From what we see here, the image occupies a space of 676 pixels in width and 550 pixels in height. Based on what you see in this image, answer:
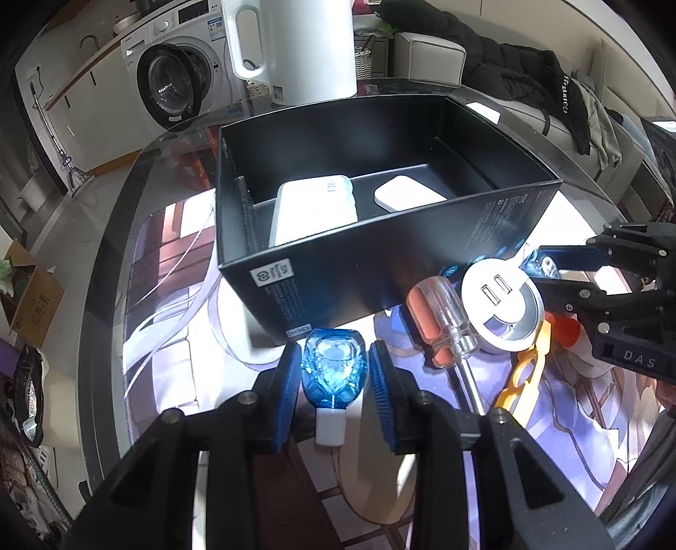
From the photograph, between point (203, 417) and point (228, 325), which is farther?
point (228, 325)

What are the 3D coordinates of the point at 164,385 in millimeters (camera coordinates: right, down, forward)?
(-102, 61, 120)

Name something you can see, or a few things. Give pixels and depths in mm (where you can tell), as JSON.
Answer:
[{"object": "clear blue bottle", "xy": [333, 372]}, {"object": "clear-handled screwdriver", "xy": [443, 325]}, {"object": "black box", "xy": [372, 262], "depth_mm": 95}]

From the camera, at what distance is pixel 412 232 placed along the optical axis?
3.48 inches

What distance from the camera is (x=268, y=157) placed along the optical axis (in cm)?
15.8

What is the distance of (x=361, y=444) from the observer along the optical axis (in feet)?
0.345

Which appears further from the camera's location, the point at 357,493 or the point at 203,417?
the point at 357,493

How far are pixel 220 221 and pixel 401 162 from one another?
0.169 meters

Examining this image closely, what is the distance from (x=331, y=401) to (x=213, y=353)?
72 millimetres

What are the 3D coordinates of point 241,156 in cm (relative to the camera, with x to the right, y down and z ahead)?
(-6.3, -8.2, 15.0)

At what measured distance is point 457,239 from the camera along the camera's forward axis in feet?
0.340

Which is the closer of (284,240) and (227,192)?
(227,192)

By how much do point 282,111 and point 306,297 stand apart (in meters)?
0.119

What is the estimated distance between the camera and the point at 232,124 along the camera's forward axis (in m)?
0.129

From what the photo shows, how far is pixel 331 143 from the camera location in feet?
0.541

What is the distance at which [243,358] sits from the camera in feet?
0.425

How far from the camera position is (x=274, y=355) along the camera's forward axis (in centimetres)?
13.0

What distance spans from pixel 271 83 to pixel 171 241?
305 mm
